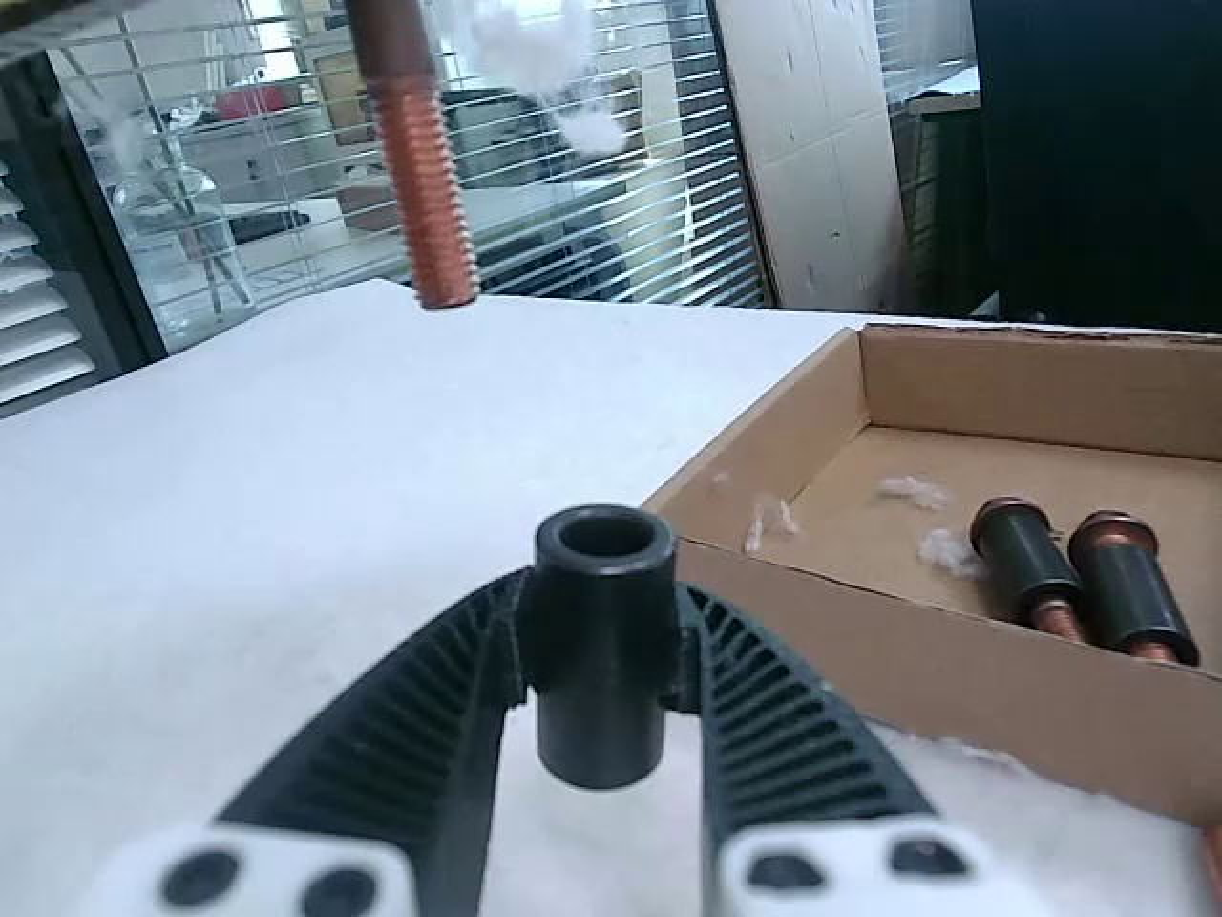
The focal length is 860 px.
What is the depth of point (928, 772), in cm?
19.4
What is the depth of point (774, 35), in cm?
113.3
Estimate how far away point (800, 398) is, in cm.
30.1
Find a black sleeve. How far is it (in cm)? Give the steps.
Location: (602, 639)
Endpoints: (598, 505), (598, 789)
Size in the image = 789 − 505 = 284 px
Physical size ≈ 4.1 cm
Distance = focal length × physical size ÷ size in the image = 860 × 4.1 ÷ 284 = 12.4 cm
